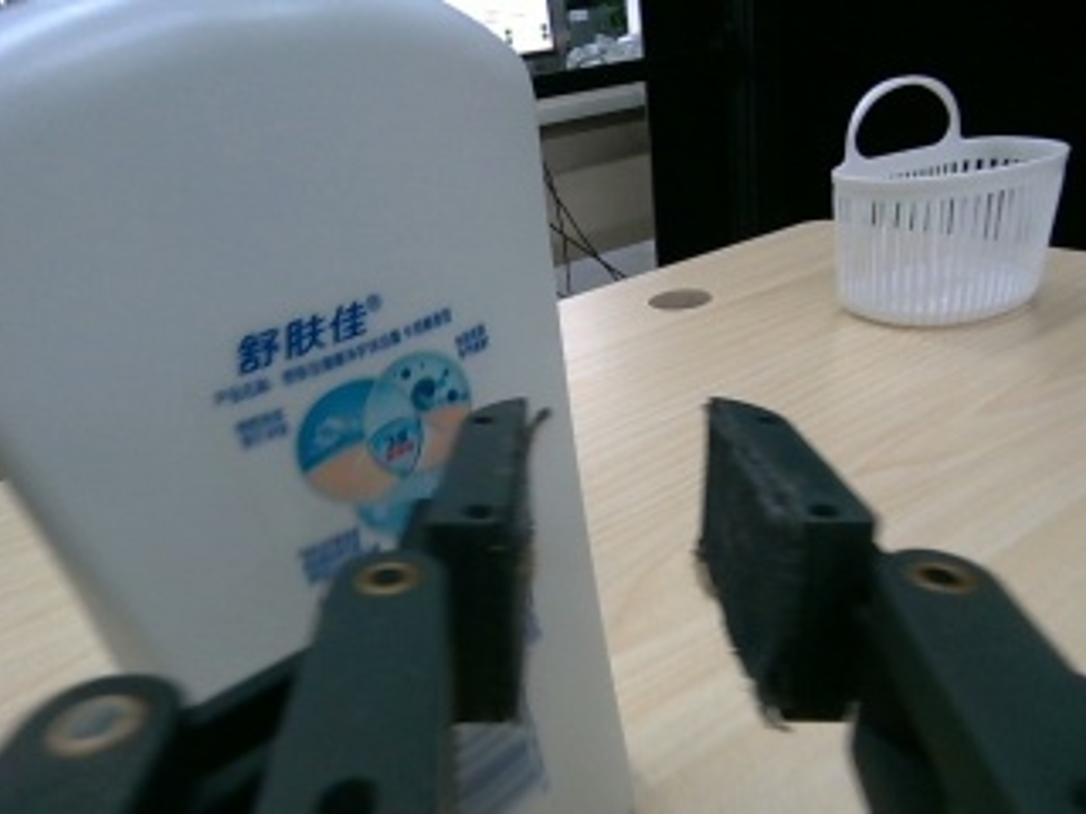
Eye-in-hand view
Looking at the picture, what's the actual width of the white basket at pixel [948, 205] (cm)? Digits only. 12.6
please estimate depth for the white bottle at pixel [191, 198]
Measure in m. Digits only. 0.090
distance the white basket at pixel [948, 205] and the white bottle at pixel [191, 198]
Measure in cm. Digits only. 42.5
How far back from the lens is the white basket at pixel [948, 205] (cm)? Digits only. 41.2
